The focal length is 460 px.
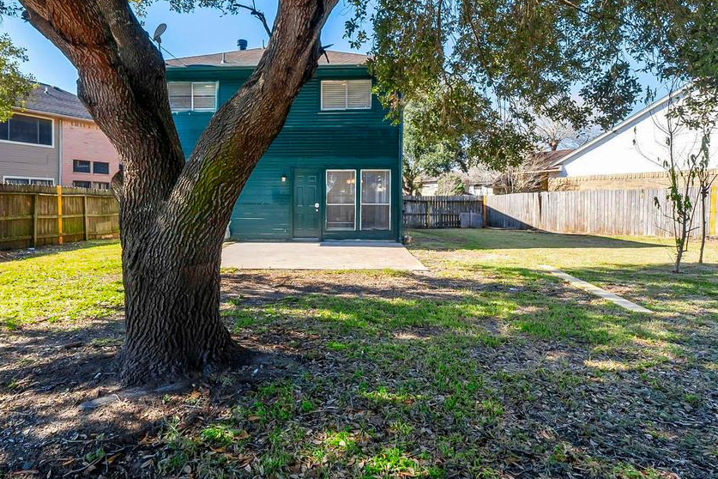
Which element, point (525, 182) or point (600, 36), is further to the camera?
point (525, 182)

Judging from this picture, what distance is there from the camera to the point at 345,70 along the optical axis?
1294cm

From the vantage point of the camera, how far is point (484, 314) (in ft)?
18.5

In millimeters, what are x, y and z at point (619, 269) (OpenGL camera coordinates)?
(5092, -530, -9631)

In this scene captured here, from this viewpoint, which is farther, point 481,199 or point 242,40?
point 481,199

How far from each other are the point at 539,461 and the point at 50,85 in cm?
2404

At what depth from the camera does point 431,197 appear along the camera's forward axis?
946 inches

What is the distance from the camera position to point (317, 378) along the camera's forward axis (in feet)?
11.4

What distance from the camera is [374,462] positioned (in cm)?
251

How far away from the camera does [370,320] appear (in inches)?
203

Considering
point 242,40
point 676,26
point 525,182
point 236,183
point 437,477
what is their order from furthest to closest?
1. point 525,182
2. point 242,40
3. point 676,26
4. point 236,183
5. point 437,477

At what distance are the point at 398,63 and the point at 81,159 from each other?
20027mm

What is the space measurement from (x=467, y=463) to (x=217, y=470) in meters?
1.28

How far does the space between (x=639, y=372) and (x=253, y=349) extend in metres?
3.11

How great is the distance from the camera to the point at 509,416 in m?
3.08

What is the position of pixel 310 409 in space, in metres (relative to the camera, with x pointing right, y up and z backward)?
(-0.32, -1.07, -3.01)

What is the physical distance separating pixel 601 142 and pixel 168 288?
24.8m

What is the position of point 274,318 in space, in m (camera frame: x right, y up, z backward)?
(-0.94, -0.84, -5.05)

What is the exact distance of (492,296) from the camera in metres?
6.69

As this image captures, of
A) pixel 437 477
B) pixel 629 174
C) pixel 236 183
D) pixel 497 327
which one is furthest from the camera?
pixel 629 174

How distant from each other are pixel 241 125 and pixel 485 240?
14.0 metres

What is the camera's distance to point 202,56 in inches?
590
